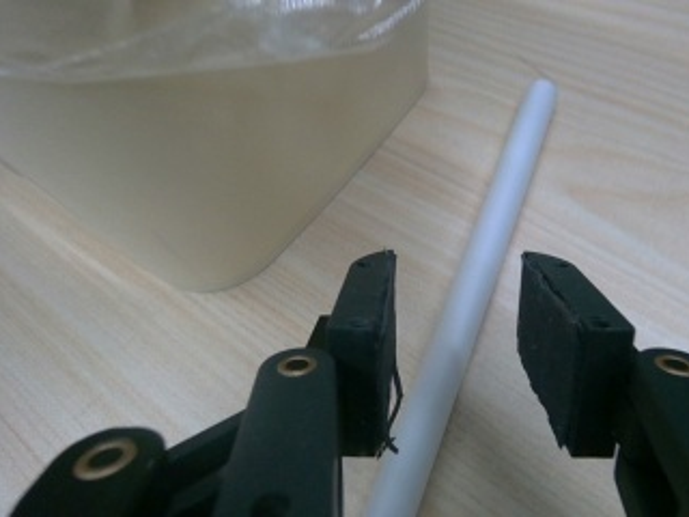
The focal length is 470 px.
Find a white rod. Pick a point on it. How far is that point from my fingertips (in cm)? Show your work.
Where the fingertips would meet: pixel (453, 285), depth ≈ 11.2 cm
White rod: pixel (476, 283), depth ≈ 14.4 cm
Forward = object depth − fingertip depth = 14.4 − 11.2 = 3.2 cm
Right of the fingertips ≈ 1.0 cm
Down from the fingertips ≈ 0.1 cm
Distance = √(forward² + right² + down²) = √(3.2² + 1.0² + 0.1²) = 3.4 cm
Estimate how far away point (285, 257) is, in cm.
15.9
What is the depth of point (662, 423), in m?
0.059
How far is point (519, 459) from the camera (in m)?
0.121
